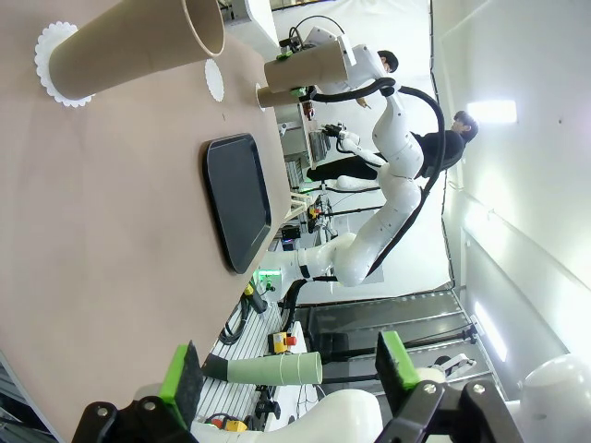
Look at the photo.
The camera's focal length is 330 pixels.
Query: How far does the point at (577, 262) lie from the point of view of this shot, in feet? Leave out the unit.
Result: 5.1
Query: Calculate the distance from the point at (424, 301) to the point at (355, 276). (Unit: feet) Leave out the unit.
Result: 9.4
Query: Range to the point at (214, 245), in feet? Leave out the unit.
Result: 1.9
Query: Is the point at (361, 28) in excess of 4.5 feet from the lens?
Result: yes
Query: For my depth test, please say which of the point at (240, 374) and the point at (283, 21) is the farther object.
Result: point at (283, 21)
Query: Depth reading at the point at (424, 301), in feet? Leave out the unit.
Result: 11.6
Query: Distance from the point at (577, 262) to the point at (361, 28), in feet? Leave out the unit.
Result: 8.3
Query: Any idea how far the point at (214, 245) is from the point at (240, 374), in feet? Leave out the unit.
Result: 1.4
